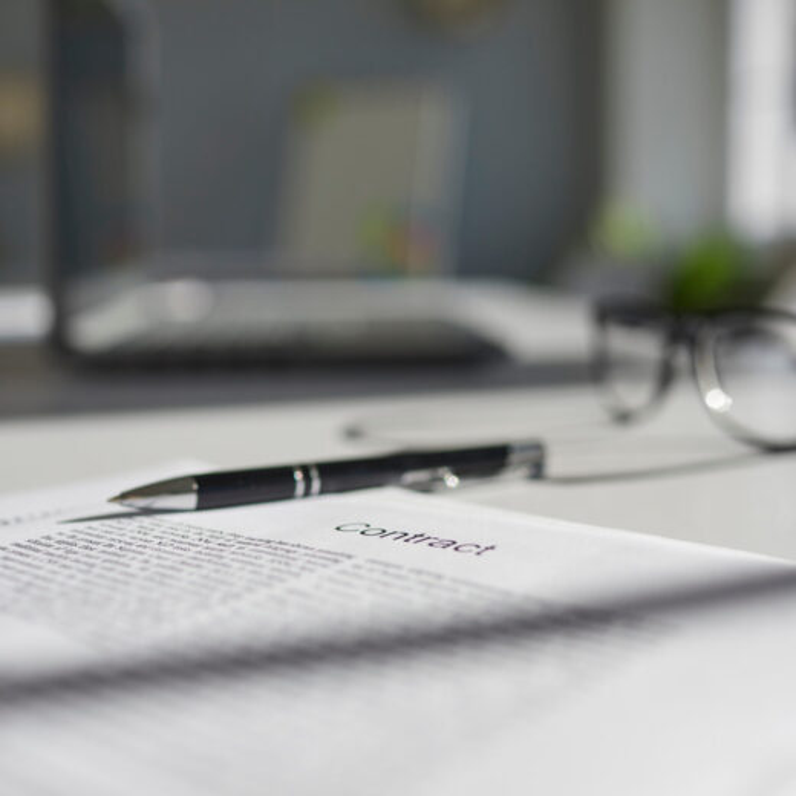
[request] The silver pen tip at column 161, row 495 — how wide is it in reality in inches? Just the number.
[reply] 0.3
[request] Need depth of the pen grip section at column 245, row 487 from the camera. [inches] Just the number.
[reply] 14.6
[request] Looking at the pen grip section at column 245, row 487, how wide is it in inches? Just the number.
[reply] 0.3
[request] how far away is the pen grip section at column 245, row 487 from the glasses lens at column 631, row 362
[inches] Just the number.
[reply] 10.0
